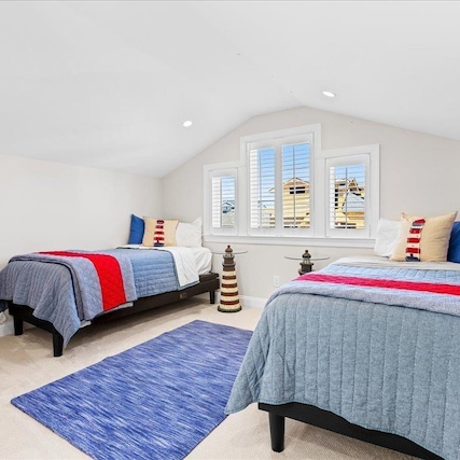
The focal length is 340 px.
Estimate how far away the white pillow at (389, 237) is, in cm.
326.4
